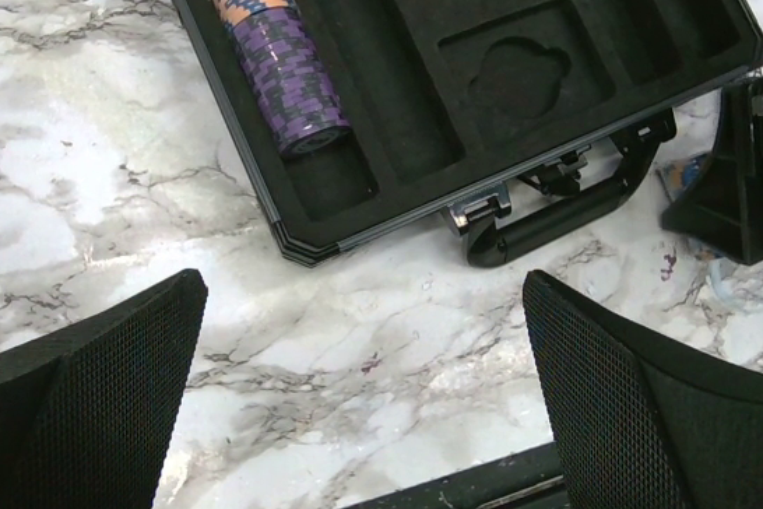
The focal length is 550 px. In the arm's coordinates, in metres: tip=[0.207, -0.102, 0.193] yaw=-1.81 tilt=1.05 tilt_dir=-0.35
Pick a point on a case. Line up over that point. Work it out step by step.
Case: at (502, 18)
Spot straight below the gripper: (316, 294)
Gap right in the image ~ 0.100 m
Gap up in the image ~ 0.157 m
Image right, in the arm's axes = (cos(yaw), sin(yaw)) = (cos(-1.81), sin(-1.81)) = (-0.237, -0.972)
Image up, in the arm's axes = (-sin(yaw), cos(yaw)) = (0.972, -0.237)
Move = gap right * image right + gap up * image up = 0.100 * (-0.237, -0.972) + 0.157 * (0.972, -0.237) = (0.129, -0.134) m
Target = tip + move = (0.207, -0.102) + (0.129, -0.134) = (0.336, -0.236) m
Distance to move = sqrt(0.129**2 + (-0.134)**2) = 0.186 m
Already lined up (within 0.02 m)? 0.186 >= 0.02, so no
